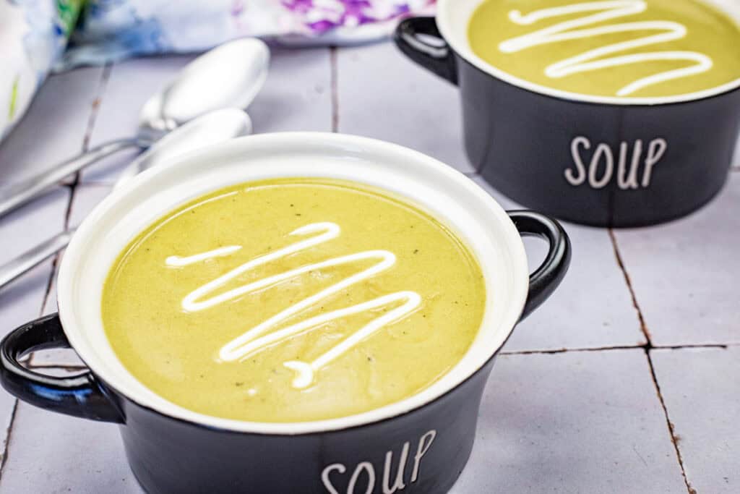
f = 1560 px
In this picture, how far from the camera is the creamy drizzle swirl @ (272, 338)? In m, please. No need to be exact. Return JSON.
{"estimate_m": 0.40}
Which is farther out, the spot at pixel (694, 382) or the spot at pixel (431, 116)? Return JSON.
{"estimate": "spot at pixel (431, 116)"}
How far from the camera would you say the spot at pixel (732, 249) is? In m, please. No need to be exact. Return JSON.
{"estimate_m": 0.50}
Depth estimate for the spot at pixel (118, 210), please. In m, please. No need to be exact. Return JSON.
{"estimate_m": 0.42}
